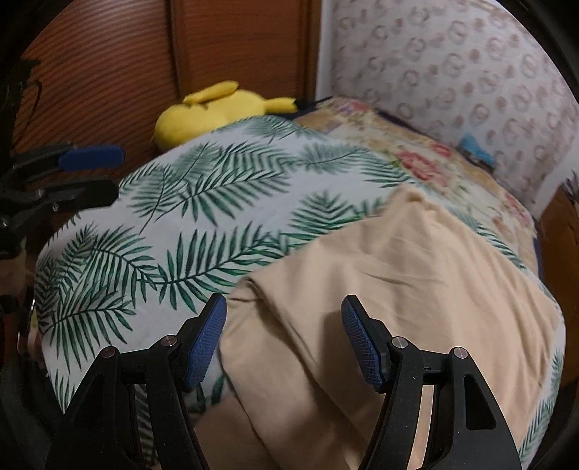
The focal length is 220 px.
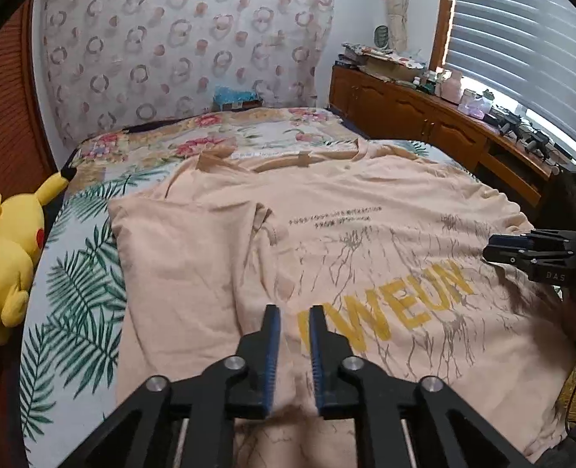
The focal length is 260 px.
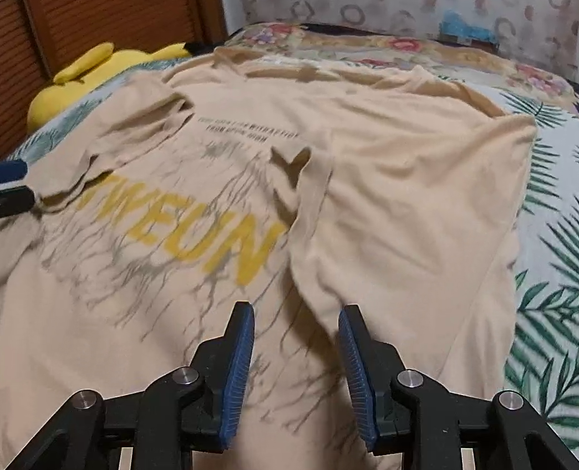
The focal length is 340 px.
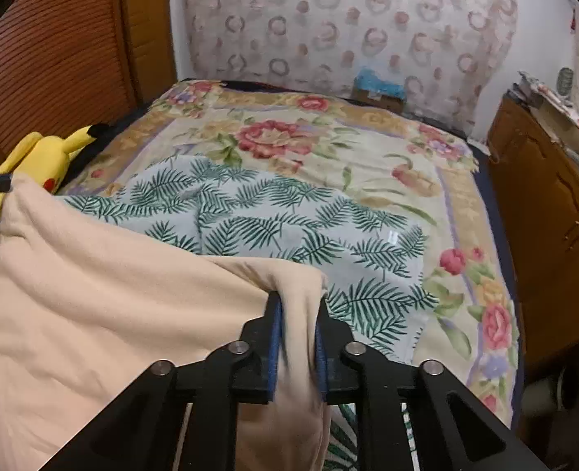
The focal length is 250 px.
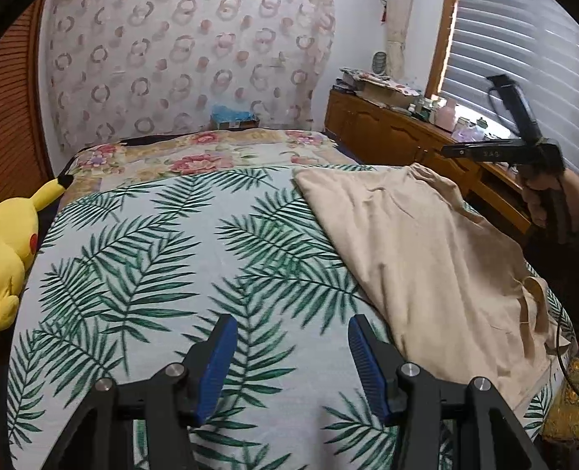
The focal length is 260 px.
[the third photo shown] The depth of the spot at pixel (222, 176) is 0.24 m.
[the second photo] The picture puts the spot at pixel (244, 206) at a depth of 0.23 m.
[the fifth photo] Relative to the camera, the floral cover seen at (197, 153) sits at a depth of 1.08 m.
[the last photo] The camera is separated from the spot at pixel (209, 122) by 1.82 m.
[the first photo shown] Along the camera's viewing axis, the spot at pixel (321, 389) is 0.11 m out.
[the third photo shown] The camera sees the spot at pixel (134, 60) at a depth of 0.76 m.
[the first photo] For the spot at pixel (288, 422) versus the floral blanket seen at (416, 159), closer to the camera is the spot at pixel (288, 422).
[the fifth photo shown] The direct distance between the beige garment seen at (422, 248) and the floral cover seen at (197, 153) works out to 1.07 m.
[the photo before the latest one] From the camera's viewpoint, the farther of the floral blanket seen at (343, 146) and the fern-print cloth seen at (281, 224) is the floral blanket.
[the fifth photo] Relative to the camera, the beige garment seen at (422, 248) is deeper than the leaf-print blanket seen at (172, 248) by 0.04 m.
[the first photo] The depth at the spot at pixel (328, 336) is 0.13 m.
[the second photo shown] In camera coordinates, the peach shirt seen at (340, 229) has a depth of 0.24 m.
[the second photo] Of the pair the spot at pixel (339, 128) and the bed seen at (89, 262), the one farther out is the spot at pixel (339, 128).
